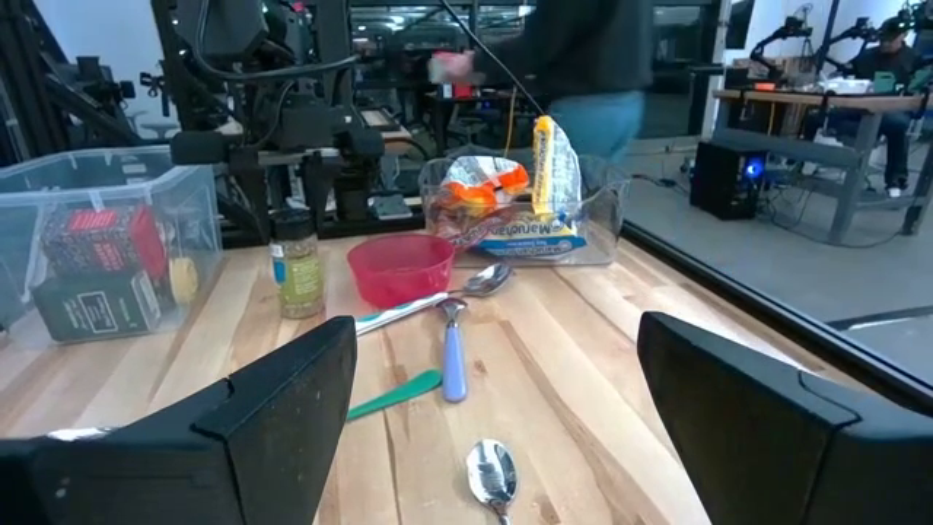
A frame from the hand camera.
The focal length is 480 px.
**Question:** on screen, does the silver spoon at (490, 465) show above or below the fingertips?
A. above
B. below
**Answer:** B

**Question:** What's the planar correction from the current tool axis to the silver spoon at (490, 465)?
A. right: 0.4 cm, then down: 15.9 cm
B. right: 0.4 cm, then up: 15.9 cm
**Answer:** A

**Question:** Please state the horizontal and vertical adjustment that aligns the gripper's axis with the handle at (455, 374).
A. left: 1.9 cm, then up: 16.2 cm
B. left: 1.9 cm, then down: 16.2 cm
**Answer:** B

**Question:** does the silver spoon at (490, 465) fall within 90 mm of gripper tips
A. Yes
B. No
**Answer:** B

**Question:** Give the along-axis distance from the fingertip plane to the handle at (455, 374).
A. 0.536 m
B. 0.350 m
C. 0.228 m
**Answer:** C

